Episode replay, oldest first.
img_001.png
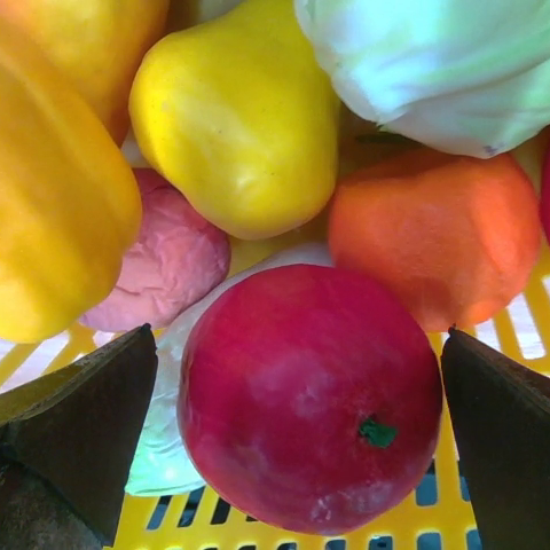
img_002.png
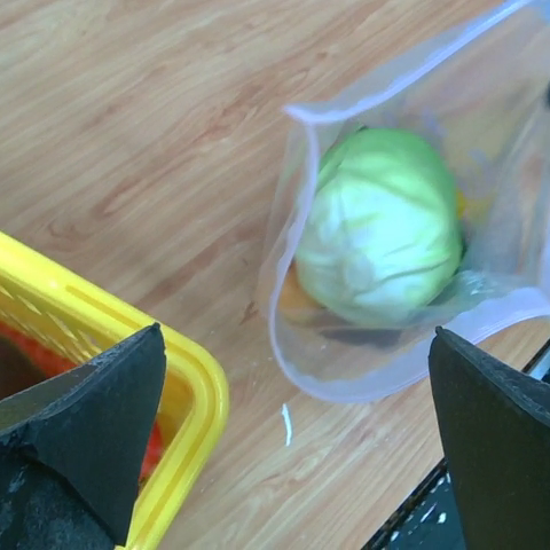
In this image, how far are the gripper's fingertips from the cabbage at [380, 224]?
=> 8.7 cm
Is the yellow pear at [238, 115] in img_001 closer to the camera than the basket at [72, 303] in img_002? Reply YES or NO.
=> YES
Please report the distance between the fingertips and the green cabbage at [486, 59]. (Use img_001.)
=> 8.8 cm
